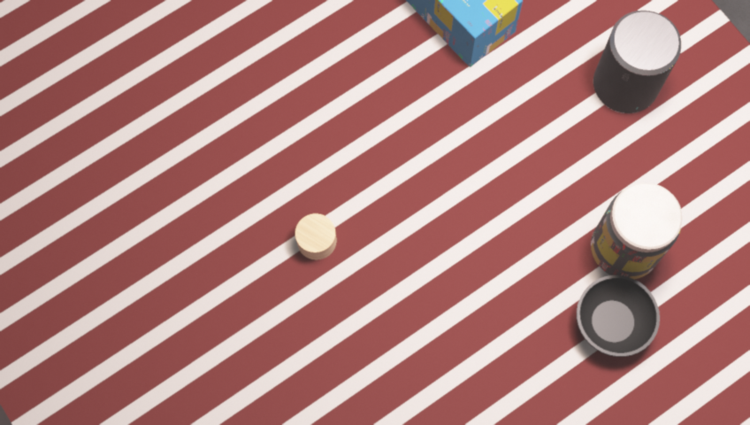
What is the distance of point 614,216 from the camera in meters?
1.141

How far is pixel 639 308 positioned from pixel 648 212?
127mm

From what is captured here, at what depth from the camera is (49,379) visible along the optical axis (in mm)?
1211

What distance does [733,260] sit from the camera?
1.245 m

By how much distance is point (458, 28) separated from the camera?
49.83 inches

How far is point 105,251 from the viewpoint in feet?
4.111

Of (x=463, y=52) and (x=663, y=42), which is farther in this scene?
(x=463, y=52)

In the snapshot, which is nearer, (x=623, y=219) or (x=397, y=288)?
(x=623, y=219)

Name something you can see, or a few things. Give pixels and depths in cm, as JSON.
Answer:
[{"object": "cylinder", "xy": [316, 236], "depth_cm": 122.6}, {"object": "bowl", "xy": [617, 315], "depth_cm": 122.3}]

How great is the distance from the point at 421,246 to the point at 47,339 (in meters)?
0.406

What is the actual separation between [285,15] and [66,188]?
31.4 cm

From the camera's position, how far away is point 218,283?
4.072 feet

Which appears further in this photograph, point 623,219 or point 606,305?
point 606,305

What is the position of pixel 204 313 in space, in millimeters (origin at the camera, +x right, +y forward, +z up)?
(-180, 1231, -107)

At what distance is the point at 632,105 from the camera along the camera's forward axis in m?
1.272

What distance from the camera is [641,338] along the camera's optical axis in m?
1.205

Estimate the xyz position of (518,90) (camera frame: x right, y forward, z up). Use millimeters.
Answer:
(161, 1307, 136)

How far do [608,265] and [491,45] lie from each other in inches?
11.08
